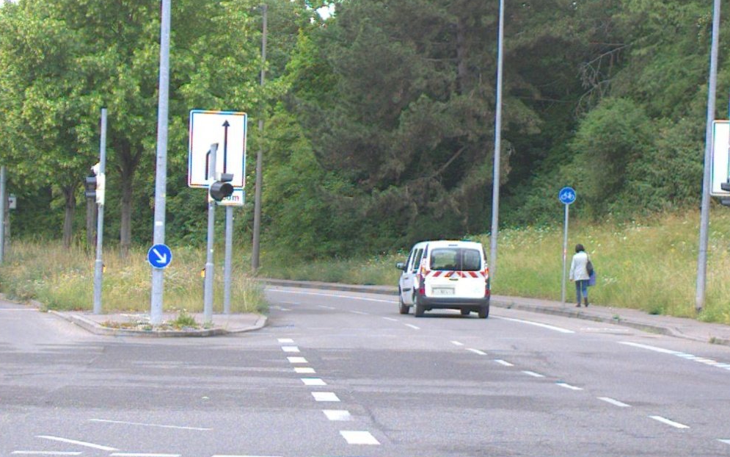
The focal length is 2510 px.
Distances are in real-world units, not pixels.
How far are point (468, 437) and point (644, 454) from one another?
6.71ft

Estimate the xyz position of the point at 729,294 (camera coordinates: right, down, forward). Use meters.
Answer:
(8.16, 1.48, 56.65)

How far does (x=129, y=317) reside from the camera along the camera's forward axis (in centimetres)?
4614

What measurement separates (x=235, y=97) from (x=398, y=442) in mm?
42357

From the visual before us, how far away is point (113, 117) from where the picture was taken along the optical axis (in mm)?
60887

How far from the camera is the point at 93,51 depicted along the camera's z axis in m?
61.7

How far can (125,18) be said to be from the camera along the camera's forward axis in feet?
205

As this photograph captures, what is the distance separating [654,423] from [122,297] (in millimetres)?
30269

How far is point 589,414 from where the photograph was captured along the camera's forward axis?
24048 mm

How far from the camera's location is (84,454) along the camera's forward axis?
17934 millimetres

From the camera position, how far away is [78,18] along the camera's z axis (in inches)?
2469

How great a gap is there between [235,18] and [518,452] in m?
44.6

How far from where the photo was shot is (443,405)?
25.1m

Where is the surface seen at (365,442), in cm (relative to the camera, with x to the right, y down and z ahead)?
(1, 167, 1973)

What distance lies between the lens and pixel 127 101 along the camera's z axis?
6111cm

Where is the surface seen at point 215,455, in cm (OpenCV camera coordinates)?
(-108, 162, 1807)
